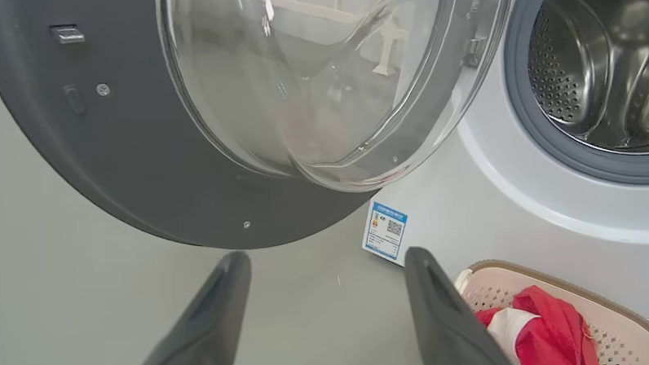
What's the z-distance of the spot at pixel (290, 323) from the camera? Give it in cm. A rough figure will do. Reply in plain English.
=> The spot at pixel (290, 323) is at a depth of 62 cm.
What's the z-distance of the spot at pixel (353, 248) from the camera? Give it in cm. A rough figure will do. Reply in plain English.
=> From where the picture was taken, the spot at pixel (353, 248) is about 77 cm away.
Between the spot at pixel (530, 362) and the spot at pixel (489, 163), which is nearer the lens? Reply in plain English.
=> In the comparison between the spot at pixel (489, 163) and the spot at pixel (530, 362), the closer to the camera is the spot at pixel (530, 362).
How far off is the spot at pixel (634, 260) from whoever took this picture? Give it in cm. A rough figure will do. Reply in plain English.
=> The photo places the spot at pixel (634, 260) at a depth of 52 cm.
